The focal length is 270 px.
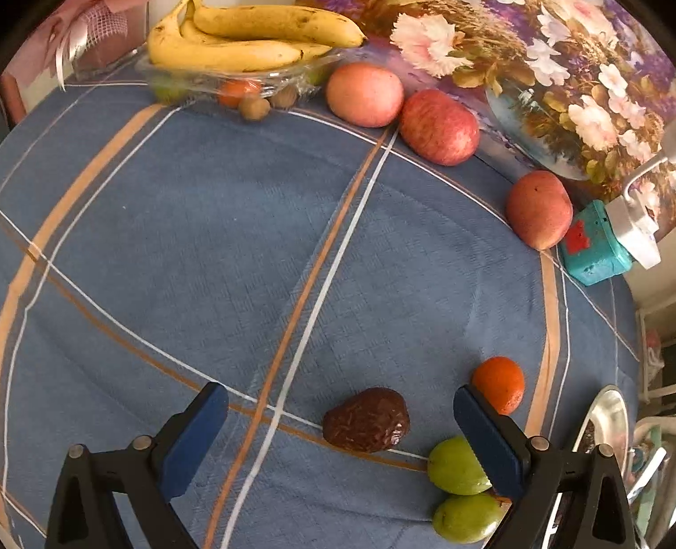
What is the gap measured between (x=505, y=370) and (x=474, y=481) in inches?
2.76

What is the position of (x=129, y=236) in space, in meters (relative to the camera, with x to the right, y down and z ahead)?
(-0.136, -0.029, 0.141)

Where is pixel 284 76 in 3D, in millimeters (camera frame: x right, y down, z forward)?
(-39, -150, 164)

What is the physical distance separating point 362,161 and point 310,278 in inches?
4.40

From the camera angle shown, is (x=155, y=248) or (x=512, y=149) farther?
(x=512, y=149)

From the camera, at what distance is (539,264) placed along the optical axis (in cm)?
22.4

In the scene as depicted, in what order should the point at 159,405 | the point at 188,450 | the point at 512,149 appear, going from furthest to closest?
the point at 512,149
the point at 159,405
the point at 188,450

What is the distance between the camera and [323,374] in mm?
141

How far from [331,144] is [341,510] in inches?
10.13

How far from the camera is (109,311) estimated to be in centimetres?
12.0

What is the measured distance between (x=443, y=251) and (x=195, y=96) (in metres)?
0.255

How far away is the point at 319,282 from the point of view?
161 mm

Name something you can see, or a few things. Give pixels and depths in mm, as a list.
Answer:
- dark wrinkled fruit [367, 419]: 115 mm

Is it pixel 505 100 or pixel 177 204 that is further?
pixel 505 100

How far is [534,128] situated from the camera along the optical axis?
0.213 metres

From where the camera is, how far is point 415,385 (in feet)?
0.491

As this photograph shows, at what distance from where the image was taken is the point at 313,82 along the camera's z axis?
0.202 metres

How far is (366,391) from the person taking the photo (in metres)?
0.127
